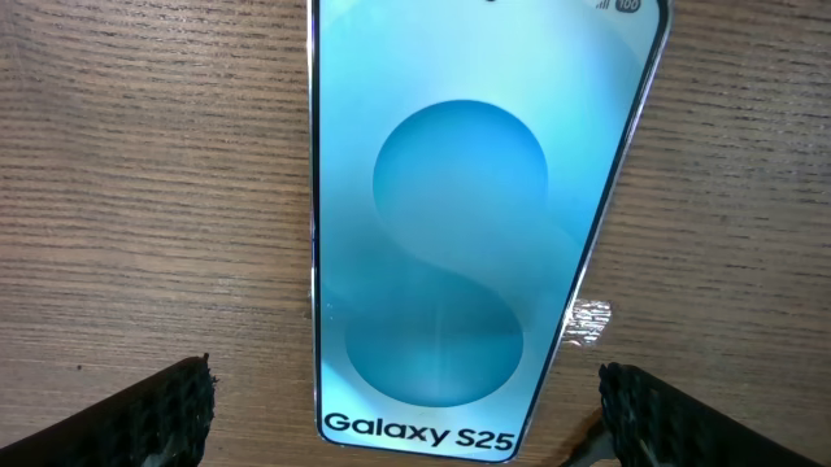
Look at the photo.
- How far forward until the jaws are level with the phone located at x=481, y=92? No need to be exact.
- 0.02 meters along the approach axis.
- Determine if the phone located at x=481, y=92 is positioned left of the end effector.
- Nope
